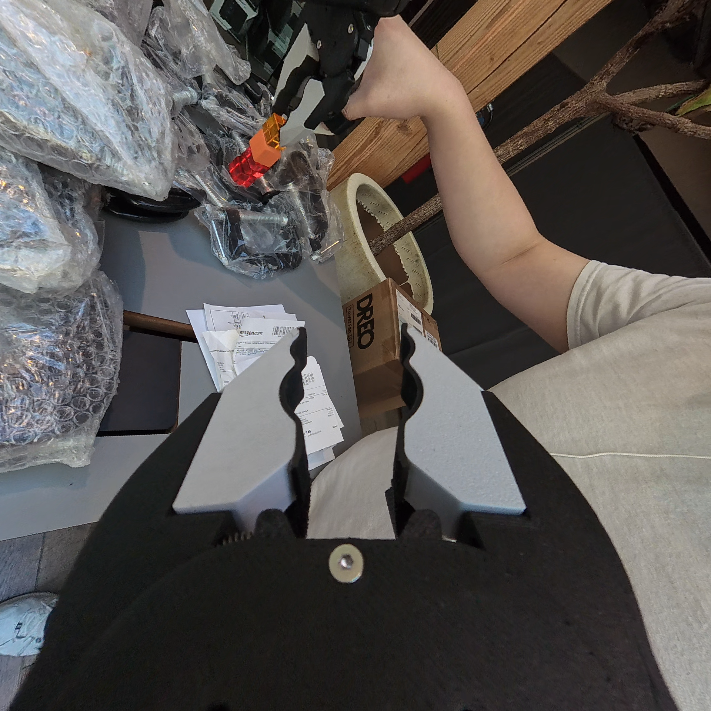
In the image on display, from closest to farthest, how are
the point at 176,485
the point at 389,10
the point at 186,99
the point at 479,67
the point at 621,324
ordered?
the point at 176,485, the point at 389,10, the point at 621,324, the point at 186,99, the point at 479,67

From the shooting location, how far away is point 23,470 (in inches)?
8.02

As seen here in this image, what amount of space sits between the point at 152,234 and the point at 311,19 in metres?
0.261

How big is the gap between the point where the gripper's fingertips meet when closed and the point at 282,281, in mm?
338

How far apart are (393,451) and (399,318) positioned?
0.315m

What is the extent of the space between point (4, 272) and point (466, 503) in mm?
243

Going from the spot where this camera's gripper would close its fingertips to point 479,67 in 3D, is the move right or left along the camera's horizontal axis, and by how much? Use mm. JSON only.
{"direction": "right", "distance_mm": 368}

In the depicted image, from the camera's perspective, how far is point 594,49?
340.6cm

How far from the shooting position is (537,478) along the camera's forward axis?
67 millimetres

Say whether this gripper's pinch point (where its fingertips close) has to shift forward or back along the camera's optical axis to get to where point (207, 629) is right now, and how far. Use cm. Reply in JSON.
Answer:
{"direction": "back", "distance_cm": 10.9}

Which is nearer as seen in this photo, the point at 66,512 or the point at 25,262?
the point at 25,262

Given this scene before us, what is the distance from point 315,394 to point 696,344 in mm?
363

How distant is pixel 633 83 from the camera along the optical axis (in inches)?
122.85

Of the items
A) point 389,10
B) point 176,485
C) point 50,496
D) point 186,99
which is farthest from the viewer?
point 186,99

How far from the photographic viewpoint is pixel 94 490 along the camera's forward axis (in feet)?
0.743

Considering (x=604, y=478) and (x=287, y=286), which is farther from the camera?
(x=287, y=286)

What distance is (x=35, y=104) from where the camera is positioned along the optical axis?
0.150 meters

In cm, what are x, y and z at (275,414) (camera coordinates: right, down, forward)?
(-2.3, 1.7, 8.5)

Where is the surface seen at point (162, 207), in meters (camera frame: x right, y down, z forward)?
(-0.204, -0.156, 0.315)

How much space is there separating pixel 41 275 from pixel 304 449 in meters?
0.197

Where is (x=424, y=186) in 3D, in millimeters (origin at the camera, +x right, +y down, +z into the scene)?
(579, -1416, 2499)

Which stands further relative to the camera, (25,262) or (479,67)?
(479,67)

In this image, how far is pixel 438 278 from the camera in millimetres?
2163

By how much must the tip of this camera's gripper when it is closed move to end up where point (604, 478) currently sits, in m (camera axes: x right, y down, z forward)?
(0.184, 0.105, 0.067)

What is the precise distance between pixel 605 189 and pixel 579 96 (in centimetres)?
115.2

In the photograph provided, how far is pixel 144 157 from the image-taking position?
17.9 centimetres

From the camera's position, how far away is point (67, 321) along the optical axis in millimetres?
203
